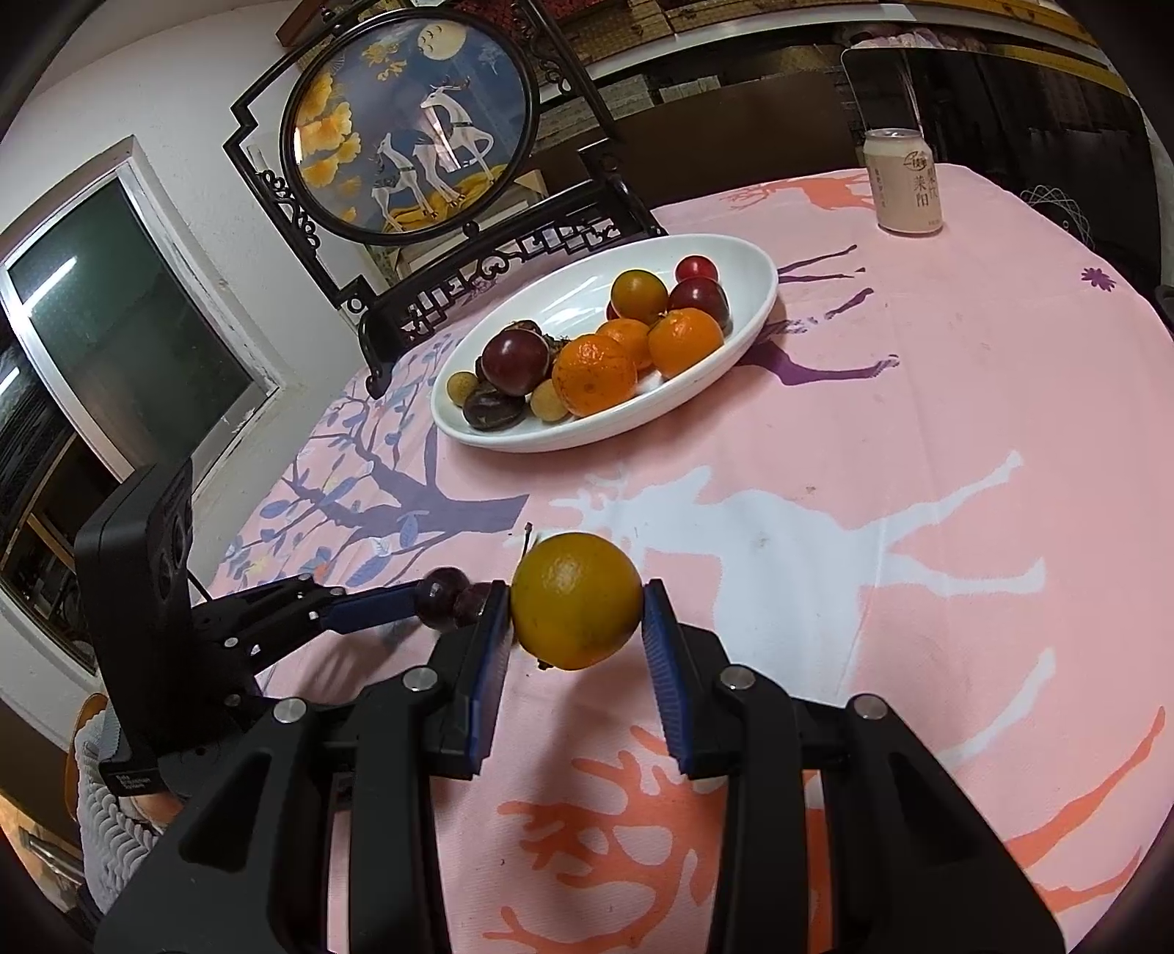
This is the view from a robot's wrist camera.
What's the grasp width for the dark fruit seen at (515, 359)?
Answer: 1.6 inches
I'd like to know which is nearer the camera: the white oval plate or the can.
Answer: The can
